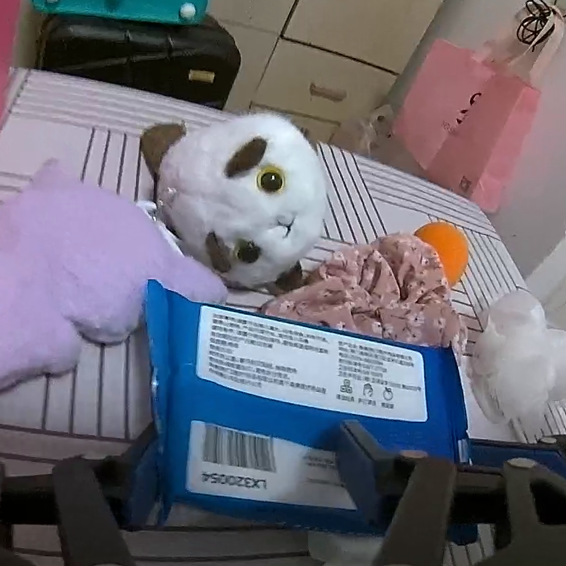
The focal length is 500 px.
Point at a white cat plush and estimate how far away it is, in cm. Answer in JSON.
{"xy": [251, 200], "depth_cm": 18.7}
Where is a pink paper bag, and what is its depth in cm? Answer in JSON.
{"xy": [471, 113], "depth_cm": 80.7}
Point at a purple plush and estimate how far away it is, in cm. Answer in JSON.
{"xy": [45, 280], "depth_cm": 15.9}
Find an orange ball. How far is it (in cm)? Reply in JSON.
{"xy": [445, 240], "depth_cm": 27.9}
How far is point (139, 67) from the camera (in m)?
0.734
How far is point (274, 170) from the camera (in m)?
0.187
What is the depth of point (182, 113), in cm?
31.9
